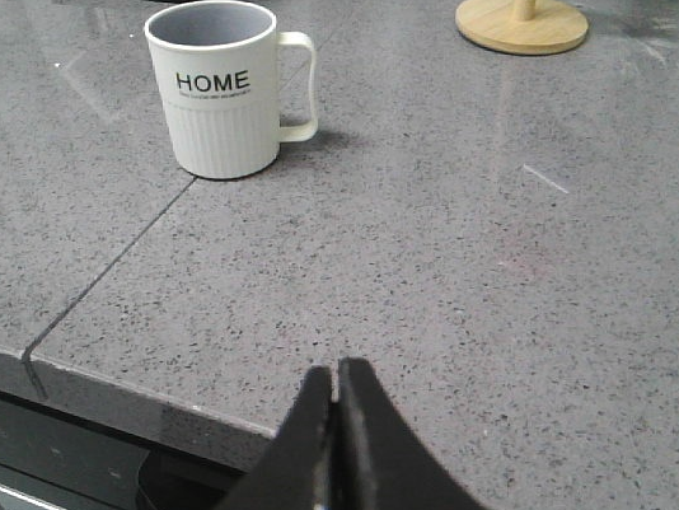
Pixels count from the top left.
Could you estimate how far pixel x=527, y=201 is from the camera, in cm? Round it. Depth: 41 cm.
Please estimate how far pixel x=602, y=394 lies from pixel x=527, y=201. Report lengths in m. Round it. 0.15 m
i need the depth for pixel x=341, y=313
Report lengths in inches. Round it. Estimated at 13 in.
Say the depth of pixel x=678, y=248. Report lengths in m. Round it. Somewhere near 0.37 m.
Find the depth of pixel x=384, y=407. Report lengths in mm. Looks like 95 mm.
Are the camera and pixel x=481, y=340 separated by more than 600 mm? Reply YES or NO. NO
